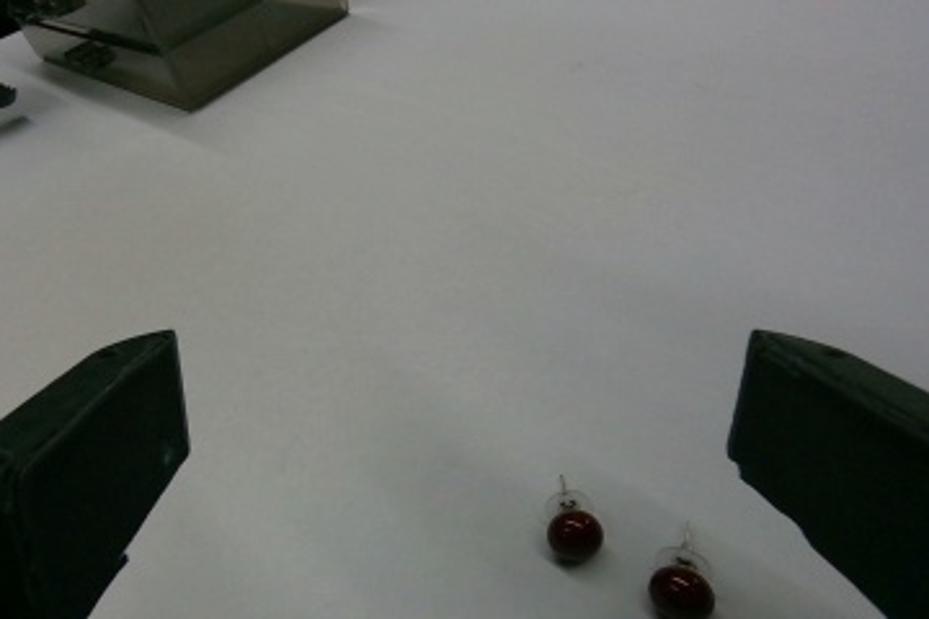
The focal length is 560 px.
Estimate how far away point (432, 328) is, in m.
0.174
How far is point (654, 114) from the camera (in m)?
0.228
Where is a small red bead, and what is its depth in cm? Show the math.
Position in the image: (574, 535)
Opposite edges: (548, 536), (602, 536)
Span in pixels = 602 − 548 = 54 px
Real span ≈ 1.1 cm
Distance from the camera = focal length × real span / span in pixels = 560 × 1.1 / 54 = 11.4 cm
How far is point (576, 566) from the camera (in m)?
0.121
